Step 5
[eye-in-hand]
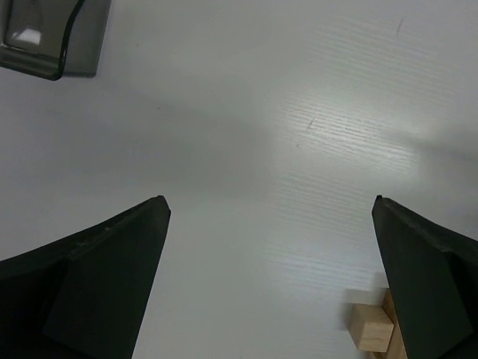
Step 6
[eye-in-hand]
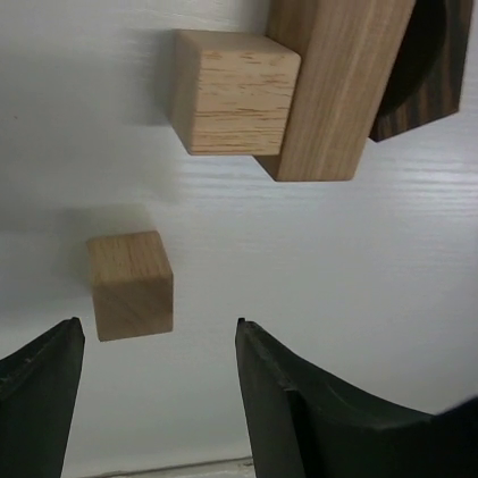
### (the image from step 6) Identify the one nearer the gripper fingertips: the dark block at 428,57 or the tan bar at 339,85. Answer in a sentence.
Relative to the fingertips, the closer of the dark block at 428,57 and the tan bar at 339,85 is the tan bar.

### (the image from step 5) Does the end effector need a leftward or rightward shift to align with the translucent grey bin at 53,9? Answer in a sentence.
Relative to the end effector, the translucent grey bin at 53,9 falls on the left.

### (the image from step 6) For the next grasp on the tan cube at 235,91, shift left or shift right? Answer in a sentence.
Measured against the claw, the tan cube at 235,91 lies right.

